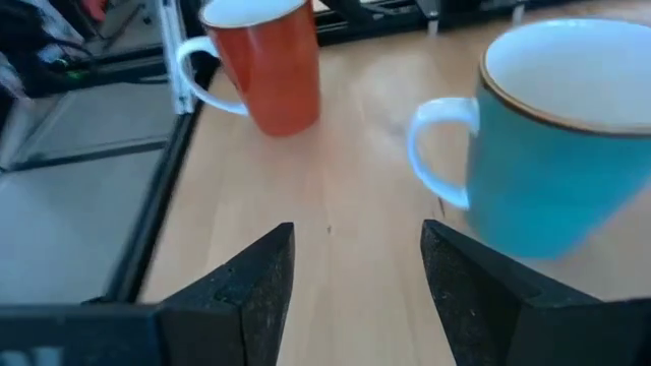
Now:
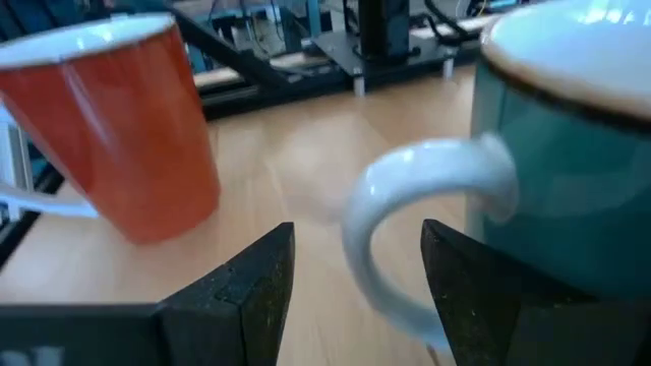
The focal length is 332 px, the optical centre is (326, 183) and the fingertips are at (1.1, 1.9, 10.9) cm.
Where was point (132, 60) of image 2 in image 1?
[287, 26]
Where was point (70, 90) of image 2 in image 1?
[251, 42]
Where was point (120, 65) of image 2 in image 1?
[280, 29]
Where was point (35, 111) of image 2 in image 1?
[229, 50]
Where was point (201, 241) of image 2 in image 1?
[309, 138]
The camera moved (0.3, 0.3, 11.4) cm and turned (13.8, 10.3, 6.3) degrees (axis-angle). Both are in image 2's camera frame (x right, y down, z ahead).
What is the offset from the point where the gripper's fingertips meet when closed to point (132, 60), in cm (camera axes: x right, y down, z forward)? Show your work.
Same point in image 1: (287, 26)
Lens distortion: small
Without the rotation = (287, 26) rotated by (-13.8, -10.3, -6.3) degrees = (218, 119)
Shift in x = 218 − 132 = 86 px
Pixels from centre = 218 − 326 = -108 px
Depth = (focal length × move right − pixels from centre × move ahead) / shift = (332 × 0.3 − (-108) × 11.4) / 86 = (99.6 − (-1231.2)) / 86 = 1330.8 / 86 = 15.5 cm
Right of the camera = (x − centre x) × depth / focal length = (132 − 326) × 15.5 / 332 = -9.1 cm
Down from the camera = (y − centre y) × depth / focal length = (60 − 183) × 15.5 / 332 = -5.7 cm
From the fingertips = (right, down, depth) − fingertips = (-9.1, -5.7, 15.5) − (1.1, 1.9, 10.9) = (-10.2, -7.6, 4.6) cm
Between the fingers? no
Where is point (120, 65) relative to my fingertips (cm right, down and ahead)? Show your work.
Same point in image 1: (280, 29)
Lens distortion: small
Without the rotation = (280, 29) rotated by (-13.8, -10.3, -6.3) degrees = (211, 122)
Shift in x = 211 − 120 = 91 px
Pixels from centre = 211 − 326 = -115 px
Depth = (focal length × move right − pixels from centre × move ahead) / shift = (332 × 0.3 − (-115) × 11.4) / 91 = (99.6 − (-1311)) / 91 = 1410.6 / 91 = 15.5 cm
Right of the camera = (x − centre x) × depth / focal length = (120 − 326) × 15.5 / 332 = -9.6 cm
Down from the camera = (y − centre y) × depth / focal length = (65 − 183) × 15.5 / 332 = -5.5 cm
From the fingertips = (right, down, depth) − fingertips = (-9.6, -5.5, 15.5) − (1.1, 1.9, 10.9) = (-10.7, -7.4, 4.6) cm
Between the fingers? no
